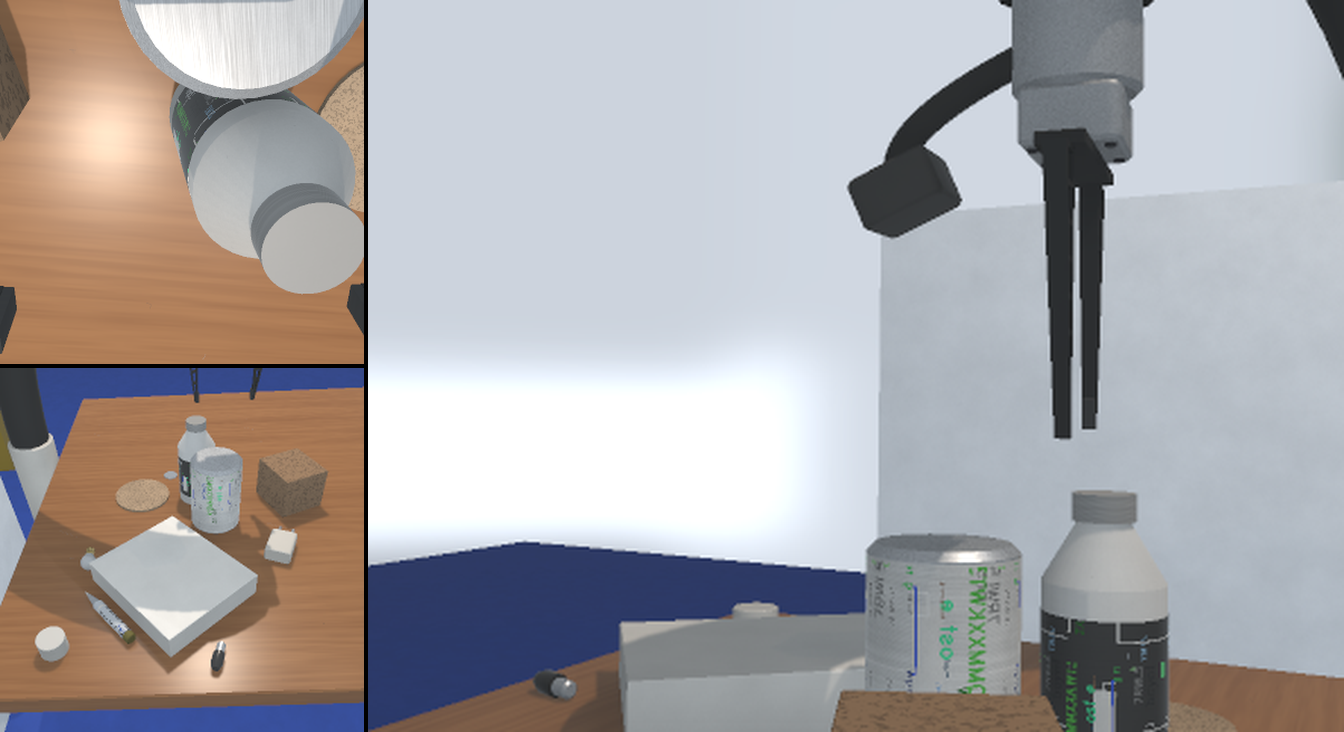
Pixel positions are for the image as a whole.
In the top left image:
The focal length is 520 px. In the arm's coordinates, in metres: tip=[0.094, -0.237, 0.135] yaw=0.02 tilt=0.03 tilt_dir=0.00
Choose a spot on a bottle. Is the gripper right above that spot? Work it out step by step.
Bottle: at (271, 184)
Spot straight below the gripper: (147, 101)
Error right in the picture ≈ 0.033 m
Error up in the picture ≈ 0.005 m (measured parallel to the ground, though from here the point appears below the landing spot)
Picture right, in the arm's axes = (cos(yaw), sin(yaw)) = (cos(0.02), sin(0.02)) = (1.000, 0.020)
Picture up, in the arm's axes = (-sin(yaw), cos(yaw)) = (-0.020, 1.000)
Move = error right × picture right + error up × picture up = 0.033 × (1.000, 0.020) + 0.005 × (-0.020, 1.000) = (0.033, 0.006) m
Goal = tip + move = (0.094, -0.237) + (0.033, 0.006) = (0.127, -0.231) m
Distance to move = √(0.033² + 0.006²) = 0.034 m
Lined up (within 0.02 m)? 0.034 ≥ 0.02, so no
